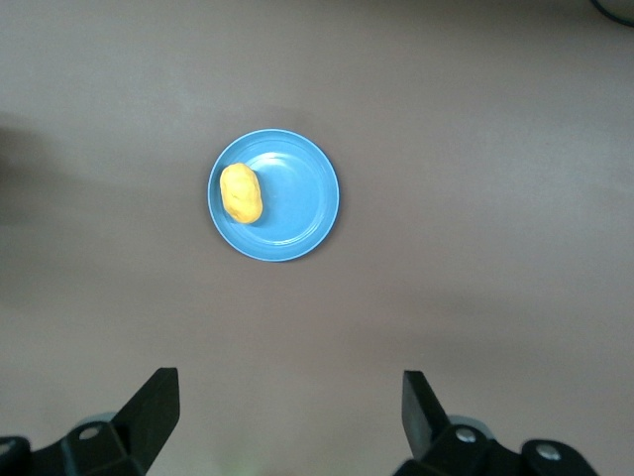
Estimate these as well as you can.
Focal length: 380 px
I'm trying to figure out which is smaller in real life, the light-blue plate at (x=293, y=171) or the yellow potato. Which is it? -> The yellow potato.
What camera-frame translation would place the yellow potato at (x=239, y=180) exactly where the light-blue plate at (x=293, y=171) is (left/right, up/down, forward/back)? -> 7.4cm to the right, 2.2cm up and 4.8cm forward.
